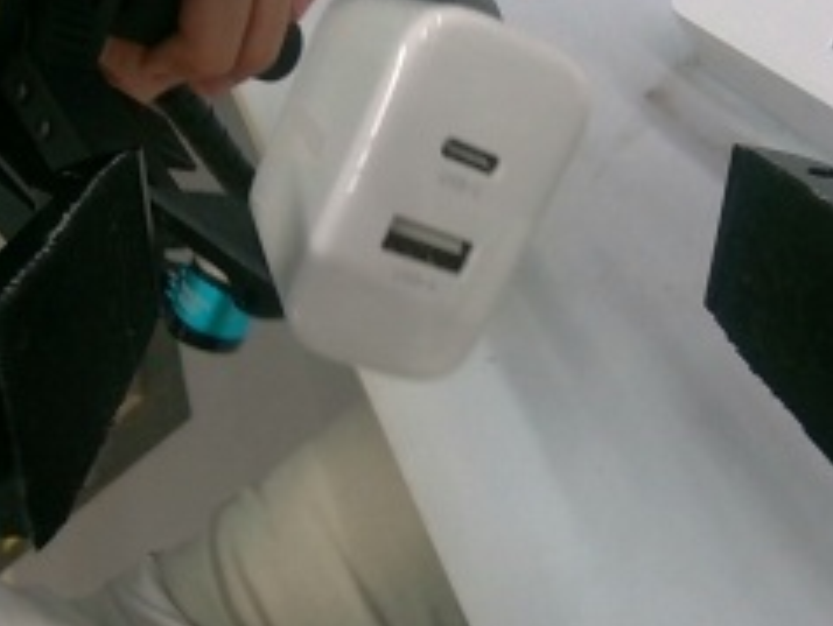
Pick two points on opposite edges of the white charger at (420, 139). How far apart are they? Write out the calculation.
True size ≈ 4.8 cm
Edges: (315, 350), (482, 16)
Size in the image = sqrt((482 - 315)^2 + (350 - 16)^2) = 373 px
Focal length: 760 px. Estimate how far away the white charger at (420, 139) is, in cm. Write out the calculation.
Distance = focal length * true size / size in the image = 760 * 4.8 / 373 = 9.8 cm
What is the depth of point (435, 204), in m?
0.097
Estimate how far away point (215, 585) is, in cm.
42.2
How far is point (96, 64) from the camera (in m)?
0.175
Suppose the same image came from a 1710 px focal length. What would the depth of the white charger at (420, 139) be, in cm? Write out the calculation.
Distance = focal length * true size / size in the image = 1710 * 4.8 / 373 = 22.0 cm
